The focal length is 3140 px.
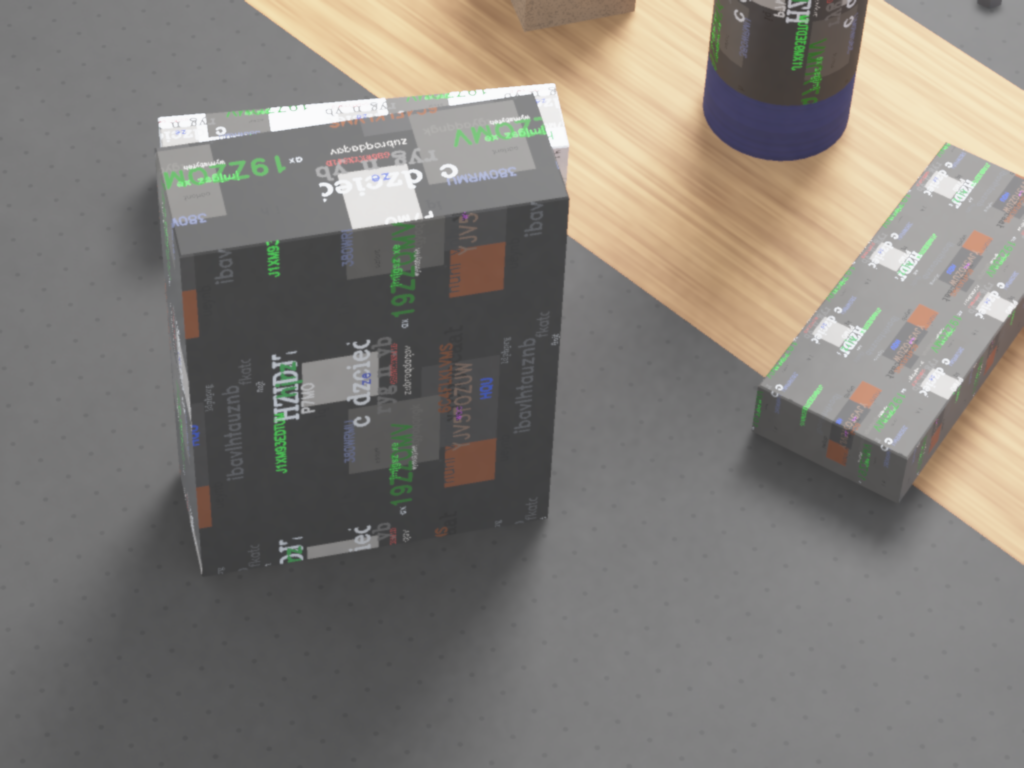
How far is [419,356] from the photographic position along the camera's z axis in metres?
1.34

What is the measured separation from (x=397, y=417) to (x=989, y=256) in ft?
1.07

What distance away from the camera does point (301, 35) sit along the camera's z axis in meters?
1.65

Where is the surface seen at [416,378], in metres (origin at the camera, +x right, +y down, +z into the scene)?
(-0.041, -0.002, 1.347)

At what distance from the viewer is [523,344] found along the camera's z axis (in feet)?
4.42

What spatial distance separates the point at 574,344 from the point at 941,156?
209mm

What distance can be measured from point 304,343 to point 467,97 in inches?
11.51

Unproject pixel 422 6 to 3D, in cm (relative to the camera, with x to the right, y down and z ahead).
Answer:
(-4.7, -20.0, 166.4)

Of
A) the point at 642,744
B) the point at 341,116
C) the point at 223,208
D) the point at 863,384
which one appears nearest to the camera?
the point at 223,208

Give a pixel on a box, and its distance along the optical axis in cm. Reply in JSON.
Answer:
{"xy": [364, 329], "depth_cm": 131.4}

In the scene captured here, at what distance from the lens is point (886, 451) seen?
1438 millimetres

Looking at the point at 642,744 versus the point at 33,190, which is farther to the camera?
the point at 33,190

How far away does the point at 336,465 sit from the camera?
1.38 meters

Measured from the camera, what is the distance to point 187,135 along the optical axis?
1544 mm

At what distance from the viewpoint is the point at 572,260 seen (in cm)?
155.1

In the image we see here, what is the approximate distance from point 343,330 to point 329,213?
6.2cm

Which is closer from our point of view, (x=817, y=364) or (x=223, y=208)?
(x=223, y=208)

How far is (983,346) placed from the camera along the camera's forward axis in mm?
1478
